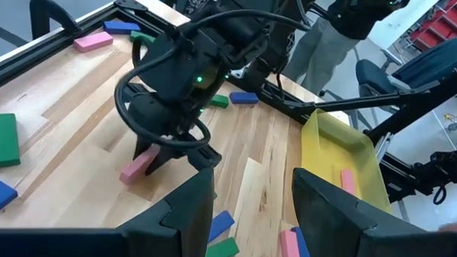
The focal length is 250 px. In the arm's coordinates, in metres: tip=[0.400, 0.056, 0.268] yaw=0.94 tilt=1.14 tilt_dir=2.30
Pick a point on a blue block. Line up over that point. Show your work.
Blue block: pixel (0, 193)
Spot straight below the gripper: below the image
Error right in the image: about -0.186 m
Error up in the image: about 0.082 m
Image right, in the arm's axes = (cos(yaw), sin(yaw)) = (cos(0.94), sin(0.94)) = (0.590, 0.808)
Image up, in the arm's axes = (-sin(yaw), cos(yaw)) = (-0.808, 0.590)
Move = error right * image right + error up * image up = -0.186 * (0.590, 0.808) + 0.082 * (-0.808, 0.590) = (-0.176, -0.102) m
Goal = tip + move = (0.400, 0.056) + (-0.176, -0.102) = (0.224, -0.046) m
Length of the move = sqrt((-0.176)^2 + (-0.102)^2) = 0.203 m
Lined up already (within 0.02 m)? 0.203 >= 0.02, so no
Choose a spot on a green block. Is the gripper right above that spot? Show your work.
Green block: pixel (224, 250)
Spot straight below the gripper: below the image
Error right in the image: about 0.097 m
Error up in the image: about 0.064 m
Image right, in the arm's axes = (cos(yaw), sin(yaw)) = (cos(0.94), sin(0.94)) = (0.590, 0.808)
Image up, in the arm's axes = (-sin(yaw), cos(yaw)) = (-0.808, 0.590)
Move = error right * image right + error up * image up = 0.097 * (0.590, 0.808) + 0.064 * (-0.808, 0.590) = (0.006, 0.116) m
Goal = tip + move = (0.400, 0.056) + (0.006, 0.116) = (0.406, 0.172) m
Length of the move = sqrt(0.006^2 + 0.116^2) = 0.116 m
Lined up (within 0.02 m)? 0.116 >= 0.02, so no
